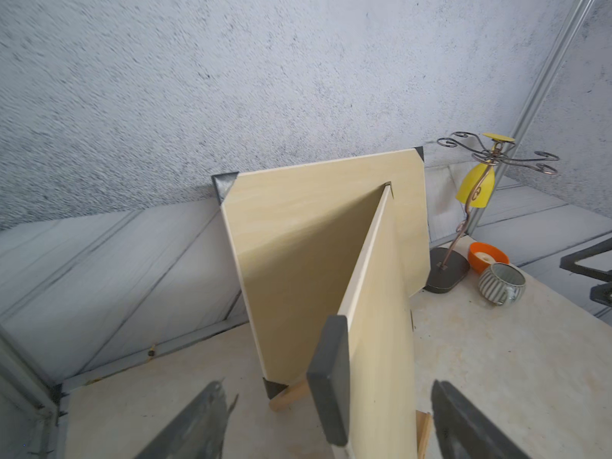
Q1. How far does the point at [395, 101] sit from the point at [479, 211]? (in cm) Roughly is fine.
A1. 59

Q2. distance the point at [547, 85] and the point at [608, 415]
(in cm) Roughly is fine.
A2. 75

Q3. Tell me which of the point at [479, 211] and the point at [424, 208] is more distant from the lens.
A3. point at [479, 211]

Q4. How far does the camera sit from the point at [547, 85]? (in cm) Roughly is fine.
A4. 69

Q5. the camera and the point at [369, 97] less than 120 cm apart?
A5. yes

